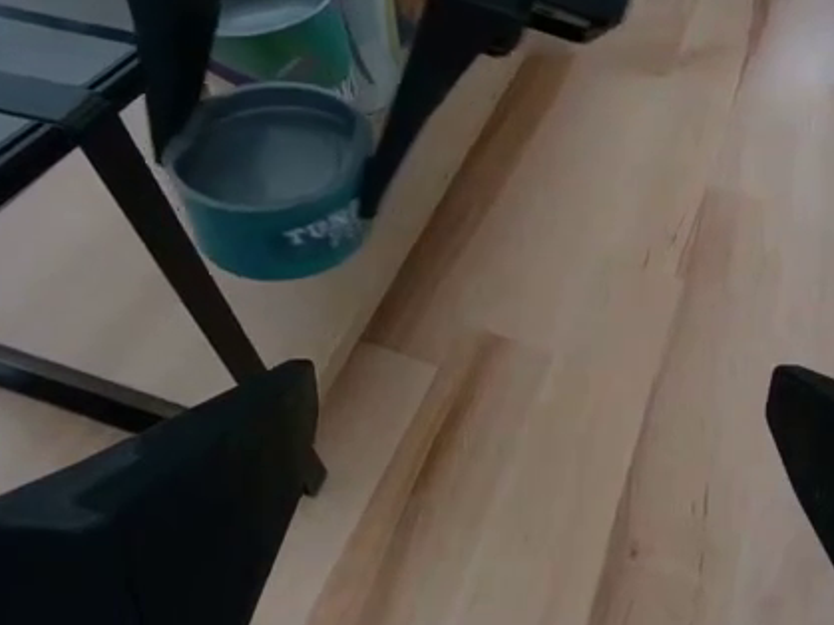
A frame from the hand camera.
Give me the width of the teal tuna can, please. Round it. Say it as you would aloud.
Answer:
Five centimetres.
